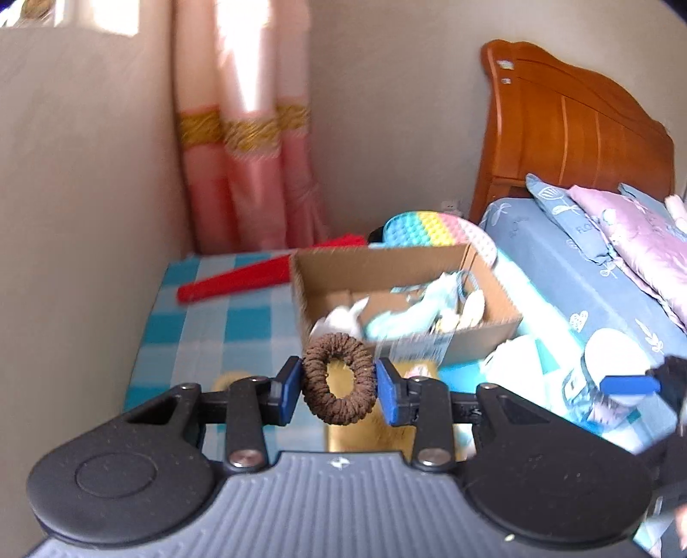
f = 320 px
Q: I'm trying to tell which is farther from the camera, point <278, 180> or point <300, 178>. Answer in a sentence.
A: Checking point <278, 180> against point <300, 178>, the farther from the camera turns out to be point <300, 178>.
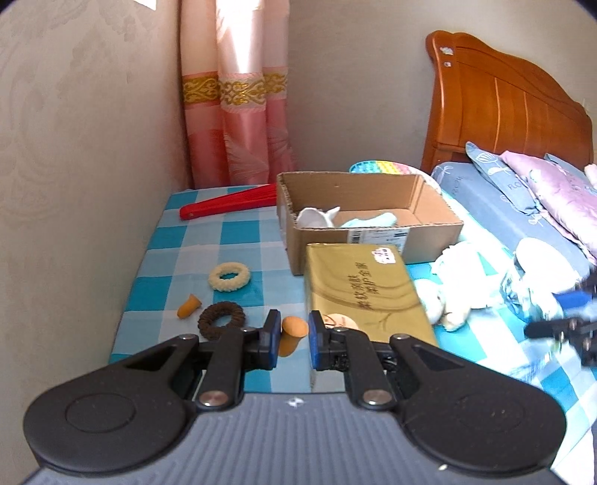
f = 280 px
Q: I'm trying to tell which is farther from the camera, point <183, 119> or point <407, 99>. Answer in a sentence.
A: Checking point <183, 119> against point <407, 99>, the farther from the camera turns out to be point <407, 99>.
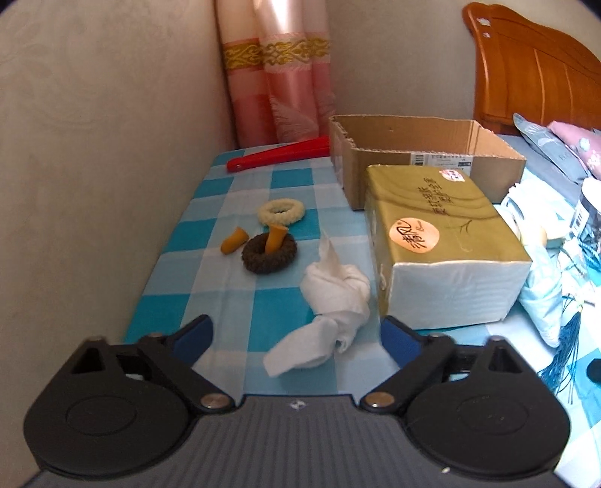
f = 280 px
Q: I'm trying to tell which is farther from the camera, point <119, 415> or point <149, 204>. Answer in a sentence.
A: Checking point <119, 415> against point <149, 204>, the farther from the camera turns out to be point <149, 204>.
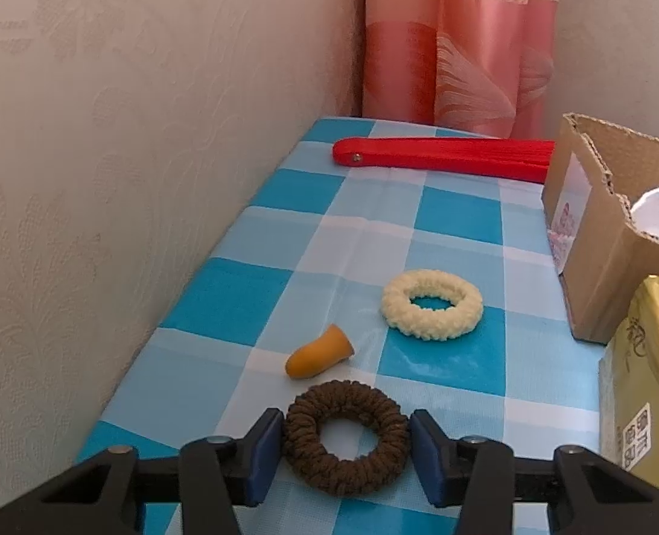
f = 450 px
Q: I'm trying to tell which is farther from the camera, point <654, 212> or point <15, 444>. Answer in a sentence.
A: Checking point <654, 212> against point <15, 444>, the farther from the camera turns out to be point <654, 212>.
